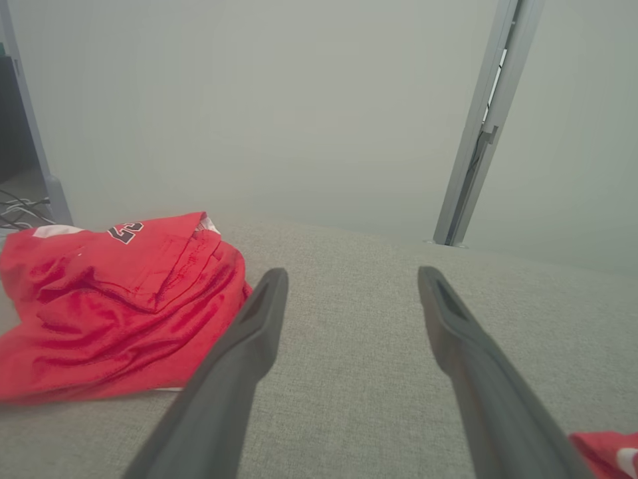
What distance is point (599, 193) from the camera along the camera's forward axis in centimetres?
61.7

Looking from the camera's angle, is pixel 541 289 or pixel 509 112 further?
pixel 509 112

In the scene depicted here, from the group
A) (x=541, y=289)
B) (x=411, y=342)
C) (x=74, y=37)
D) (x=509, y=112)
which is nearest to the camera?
(x=411, y=342)

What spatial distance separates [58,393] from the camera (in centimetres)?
20.6

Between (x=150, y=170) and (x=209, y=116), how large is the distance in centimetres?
20.1

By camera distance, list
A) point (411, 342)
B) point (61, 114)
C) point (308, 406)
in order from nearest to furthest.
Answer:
point (308, 406) < point (411, 342) < point (61, 114)

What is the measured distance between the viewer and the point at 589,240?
0.66m

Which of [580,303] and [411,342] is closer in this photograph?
[411,342]

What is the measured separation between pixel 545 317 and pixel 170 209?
776 mm

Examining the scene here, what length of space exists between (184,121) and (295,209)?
29.2 cm

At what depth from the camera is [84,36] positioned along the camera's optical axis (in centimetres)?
67.0

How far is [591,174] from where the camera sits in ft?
1.99

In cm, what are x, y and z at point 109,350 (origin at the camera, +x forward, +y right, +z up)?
(22.4, -13.2, -7.1)

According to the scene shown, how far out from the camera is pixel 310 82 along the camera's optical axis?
633 mm

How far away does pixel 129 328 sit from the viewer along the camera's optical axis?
8.94 inches

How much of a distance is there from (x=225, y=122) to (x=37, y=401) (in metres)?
0.60

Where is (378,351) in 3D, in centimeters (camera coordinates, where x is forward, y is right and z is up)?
(25.2, 4.6, -8.6)

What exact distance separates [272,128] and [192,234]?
1.383 ft

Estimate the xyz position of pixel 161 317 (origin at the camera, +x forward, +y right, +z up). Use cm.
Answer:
(23.9, -10.6, -5.4)

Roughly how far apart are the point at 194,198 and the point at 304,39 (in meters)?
0.42

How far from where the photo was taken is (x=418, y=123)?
0.63 meters

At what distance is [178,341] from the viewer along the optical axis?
0.23 meters

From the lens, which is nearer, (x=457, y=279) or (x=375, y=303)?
(x=375, y=303)
